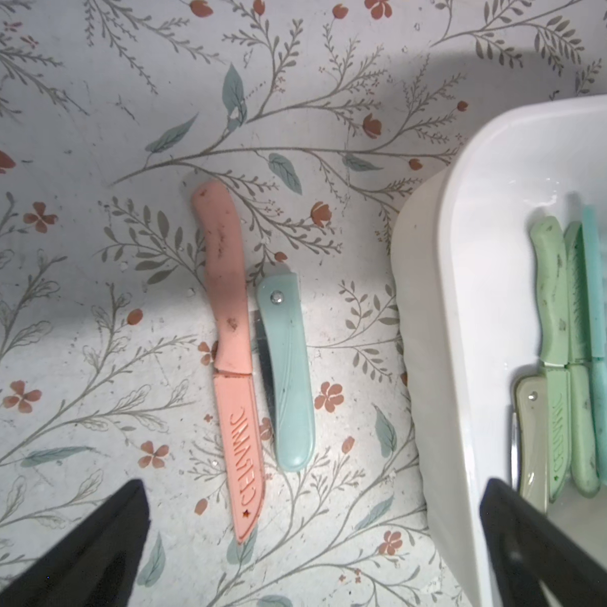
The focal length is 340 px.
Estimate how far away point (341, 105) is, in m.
0.18
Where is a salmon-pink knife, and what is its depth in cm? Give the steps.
Position in the image: (213, 205)
Edges: (212, 181), (253, 527)
Size in the image = √((253 − 212)² + (527 − 181)²) = 348 px
Actual size ≈ 16.4 cm
Depth = focal length × actual size ÷ size in the image = 340 × 16.4 ÷ 348 = 16.0 cm
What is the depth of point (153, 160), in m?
0.16
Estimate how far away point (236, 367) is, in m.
0.17
